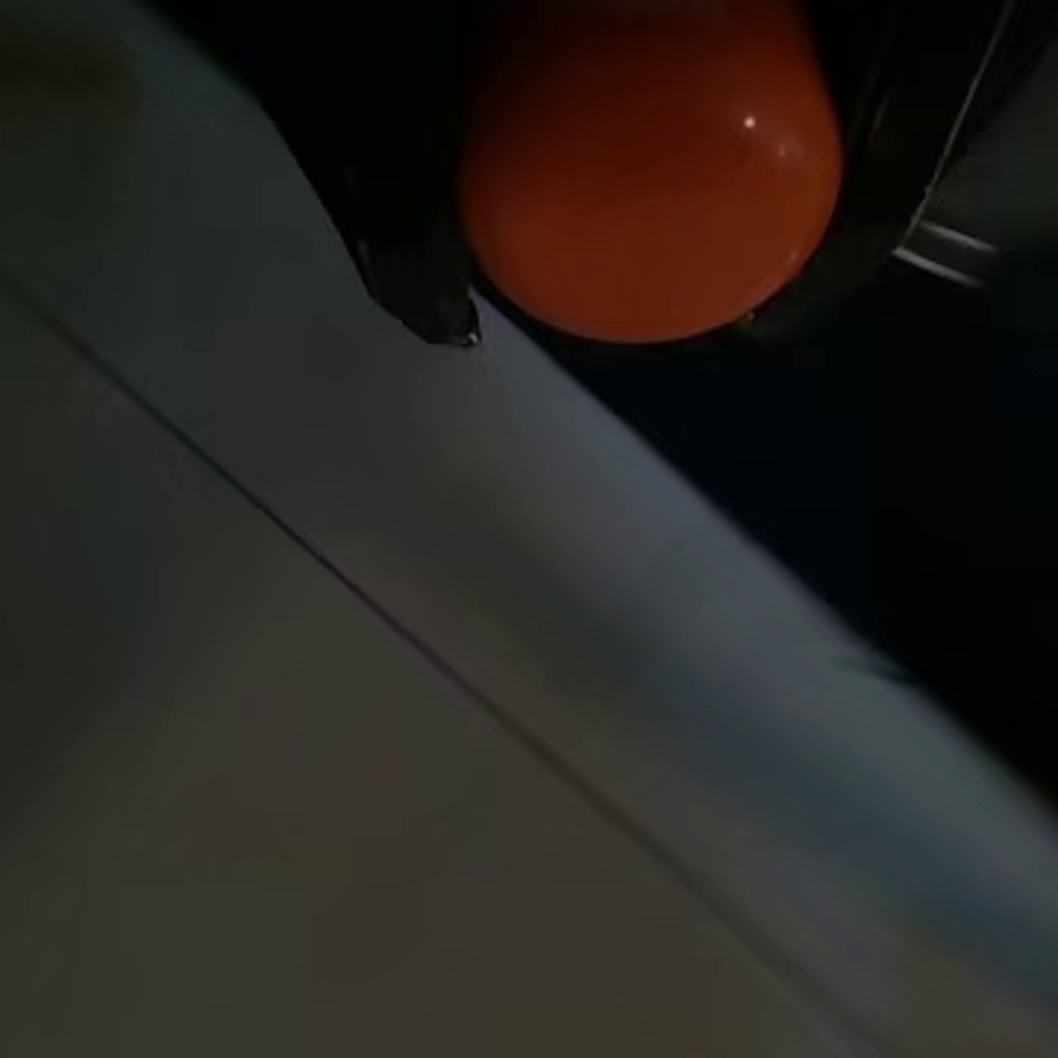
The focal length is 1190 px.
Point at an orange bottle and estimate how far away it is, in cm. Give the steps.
Location: (650, 145)
Endpoints: (477, 48), (812, 48)
Apparent size = 812 - 477 = 335 px
Actual size: about 2.1 cm
Depth = focal length * actual size / apparent size = 1190 * 2.1 / 335 = 7.5 cm
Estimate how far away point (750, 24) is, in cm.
7.0
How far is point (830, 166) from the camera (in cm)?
7.1
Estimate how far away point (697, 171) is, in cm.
6.9
